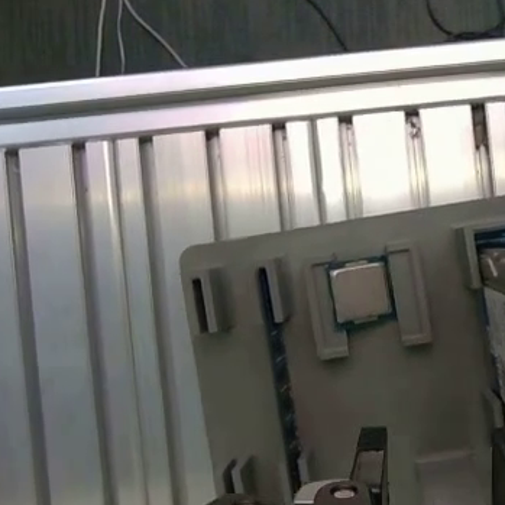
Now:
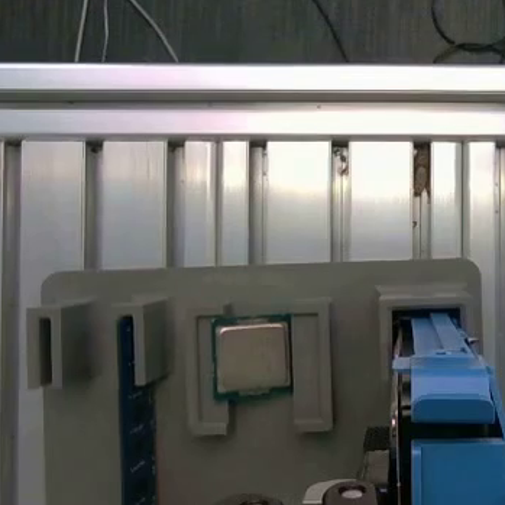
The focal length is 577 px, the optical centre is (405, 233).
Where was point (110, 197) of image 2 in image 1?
[230, 176]
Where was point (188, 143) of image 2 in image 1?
[288, 125]
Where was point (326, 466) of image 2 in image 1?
[430, 373]
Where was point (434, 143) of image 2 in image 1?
[488, 104]
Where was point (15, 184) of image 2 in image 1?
[148, 173]
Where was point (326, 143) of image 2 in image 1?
[400, 113]
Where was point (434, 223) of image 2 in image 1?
[494, 169]
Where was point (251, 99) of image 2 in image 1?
[334, 84]
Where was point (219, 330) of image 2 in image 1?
[332, 273]
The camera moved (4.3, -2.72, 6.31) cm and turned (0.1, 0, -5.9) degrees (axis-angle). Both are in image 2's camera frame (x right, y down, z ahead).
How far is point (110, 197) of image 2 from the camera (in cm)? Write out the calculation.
Match in image 1: (230, 176)
Lens distortion: small
With the camera's turn undone = (230, 176) rotated by (-0.1, 0, 5.9) degrees = (237, 159)
Disparity in x = 237 - 110 = 127 px
Pixels from centre = 237 - 405 = -168 px
Depth = (focal length × move right - pixels from centre × move ahead) / disparity = (577 × 4.3 - (-168) × 6.31) / 127 = (2481.1 - (-1060.08)) / 127 = 3541.18 / 127 = 27.9 cm
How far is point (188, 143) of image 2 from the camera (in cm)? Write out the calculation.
Match in image 1: (288, 125)
Lens distortion: small
With the camera's turn undone = (288, 125) rotated by (-0.1, 0, 5.9) degrees = (300, 115)
Disparity in x = 300 - 188 = 112 px
Pixels from centre = 300 - 405 = -105 px
Depth = (focal length × move right - pixels from centre × move ahead) / disparity = (577 × 4.3 - (-105) × 6.31) / 112 = (2481.1 - (-662.55)) / 112 = 3143.65 / 112 = 28.1 cm
